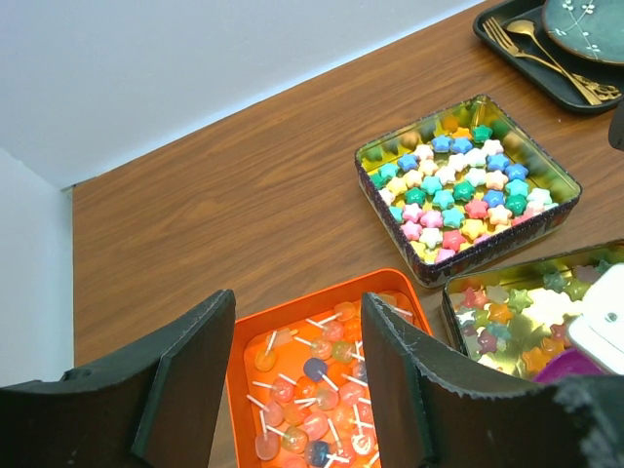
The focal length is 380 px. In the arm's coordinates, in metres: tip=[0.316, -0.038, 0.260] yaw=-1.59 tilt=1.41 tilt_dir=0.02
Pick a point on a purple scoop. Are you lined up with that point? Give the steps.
Purple scoop: at (570, 363)
Spot straight below the gripper: (371, 399)
Offset right in the image ≈ 0.164 m
Offset up in the image ≈ 0.014 m
Image right, in the arm's axes = (cos(yaw), sin(yaw)) = (cos(-1.59), sin(-1.59)) = (-0.019, -1.000)
Image up, in the arm's axes = (-sin(yaw), cos(yaw)) = (1.000, -0.019)
Move = offset right * image right + offset up * image up = 0.164 * (-0.019, -1.000) + 0.014 * (1.000, -0.019) = (0.011, -0.164) m
Goal = tip + move = (0.316, -0.038) + (0.011, -0.164) = (0.327, -0.202) m
Distance to move = sqrt(0.011^2 + (-0.164)^2) = 0.164 m
Lined up (within 0.02 m)? 0.164 >= 0.02, so no
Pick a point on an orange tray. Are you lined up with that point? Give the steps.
Orange tray: at (252, 331)
Spot straight below the gripper: (371, 399)
Offset right in the image ≈ -0.113 m
Offset up in the image ≈ 0.067 m
Image right, in the arm's axes = (cos(yaw), sin(yaw)) = (cos(-1.59), sin(-1.59)) = (-0.019, -1.000)
Image up, in the arm's axes = (-sin(yaw), cos(yaw)) = (1.000, -0.019)
Move = offset right * image right + offset up * image up = -0.113 * (-0.019, -1.000) + 0.067 * (1.000, -0.019) = (0.069, 0.112) m
Goal = tip + move = (0.316, -0.038) + (0.069, 0.112) = (0.385, 0.074) m
Distance to move = sqrt(0.069^2 + 0.112^2) = 0.132 m
Lined up (within 0.02 m)? 0.132 >= 0.02, so no
